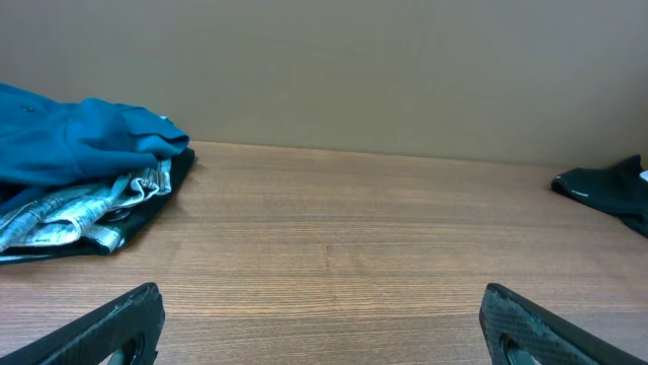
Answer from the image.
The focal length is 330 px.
Which side of the fingers is the blue garment at (71, 143) on, and how far over?
Answer:
Left by 10.0 inches.
What's the range from the camera to the blue garment at (71, 143)?
Answer:
12.9 inches.
